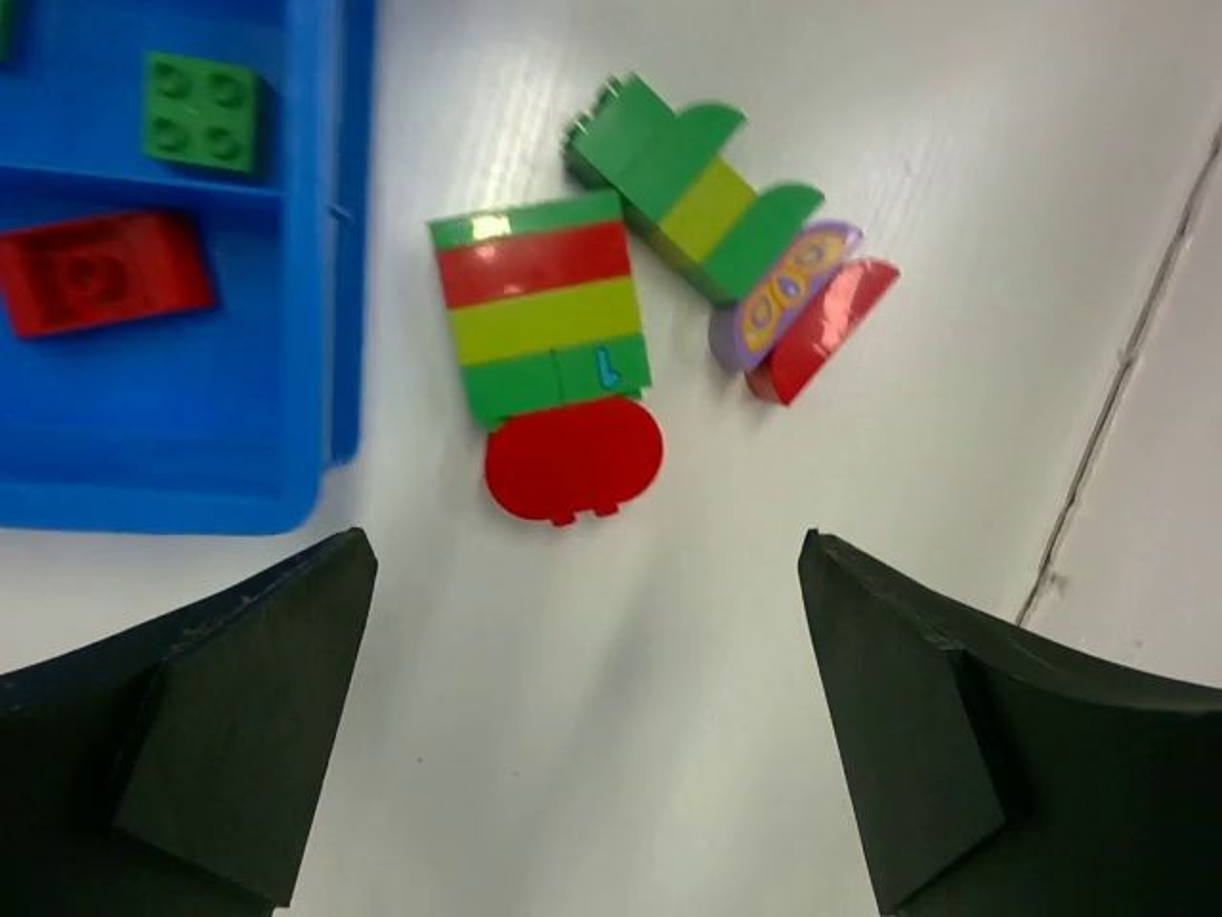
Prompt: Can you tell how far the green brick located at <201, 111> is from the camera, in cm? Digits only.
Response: 23

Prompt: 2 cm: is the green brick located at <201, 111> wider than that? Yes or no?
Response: Yes.

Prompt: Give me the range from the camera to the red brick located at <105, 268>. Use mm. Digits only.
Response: 231

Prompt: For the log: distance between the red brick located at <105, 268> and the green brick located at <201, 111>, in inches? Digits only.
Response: 2

